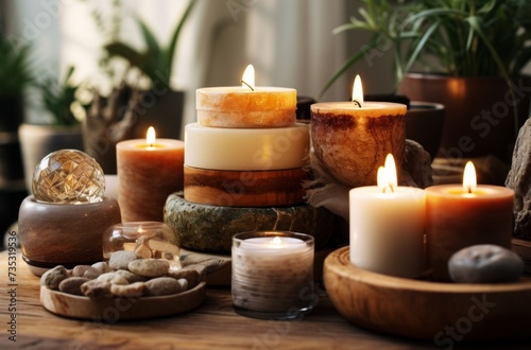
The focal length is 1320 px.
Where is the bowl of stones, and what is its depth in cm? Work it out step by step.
Position in the image: (123, 289)
Endpoints: (40, 293), (204, 286)
Span in the image = √((204 - 40)² + (293 - 286)²) = 164 px
Physical span ≈ 13.9 cm
Distance = focal length × physical span / span in the image = 1320 × 13.9 / 164 = 111.9 cm
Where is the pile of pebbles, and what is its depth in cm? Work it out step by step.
Position in the image: (123, 278)
Endpoints: (40, 280), (204, 276)
Span in the image = √((204 - 40)² + (280 - 276)²) = 164 px
Physical span ≈ 14.0 cm
Distance = focal length × physical span / span in the image = 1320 × 14.0 / 164 = 112.7 cm
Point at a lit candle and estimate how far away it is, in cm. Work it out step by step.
Position in the image: (246, 147)
Endpoints: (185, 147), (309, 146)
Span in the image = √((309 - 185)² + (147 - 146)²) = 124 px
Physical span ≈ 11.3 cm
Distance = focal length × physical span / span in the image = 1320 × 11.3 / 124 = 120.3 cm
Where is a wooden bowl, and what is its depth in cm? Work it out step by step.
Position in the image: (121, 305)
Endpoints: (43, 305), (202, 301)
Span in the image = √((202 - 43)² + (305 - 301)²) = 159 px
Physical span ≈ 13.4 cm
Distance = focal length × physical span / span in the image = 1320 × 13.4 / 159 = 111.2 cm
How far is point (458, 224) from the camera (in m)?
1.060
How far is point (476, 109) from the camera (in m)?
1.520
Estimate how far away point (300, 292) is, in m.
1.108
